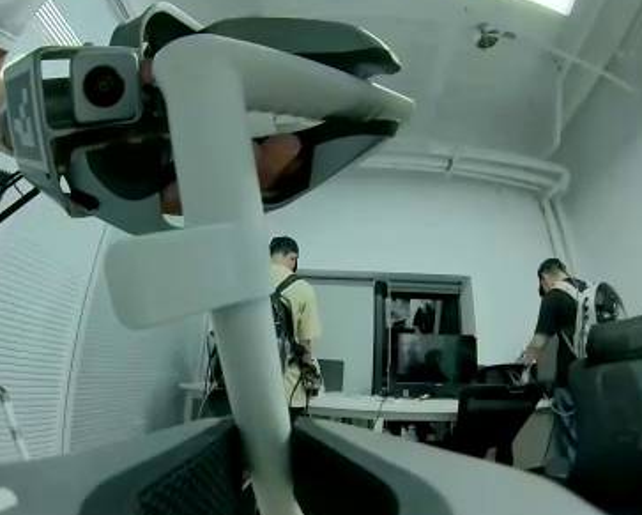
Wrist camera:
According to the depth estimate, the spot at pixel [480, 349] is 211 cm from the camera.
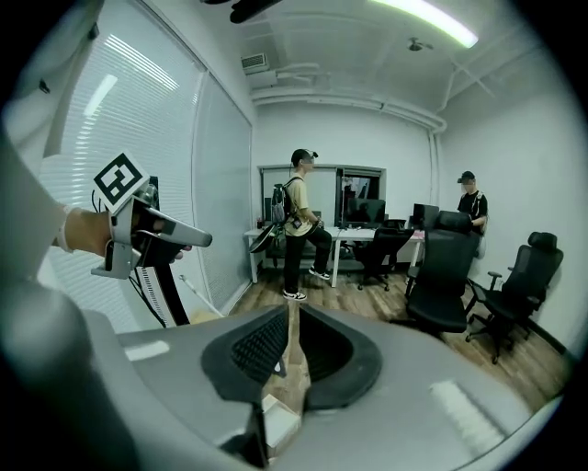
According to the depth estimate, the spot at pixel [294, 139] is 202 cm from the camera.
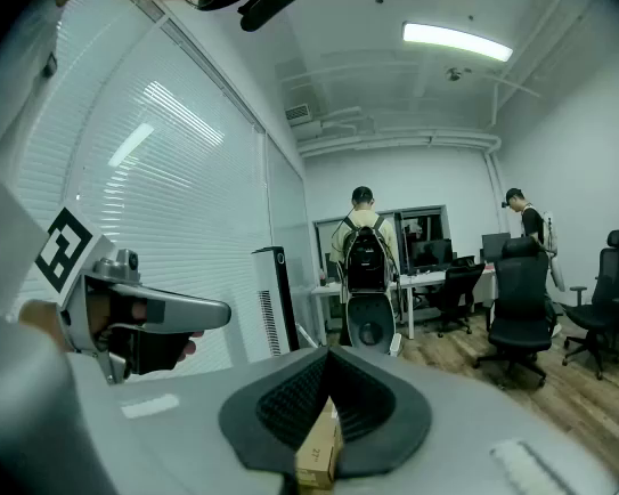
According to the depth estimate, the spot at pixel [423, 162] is 236 cm from the camera.
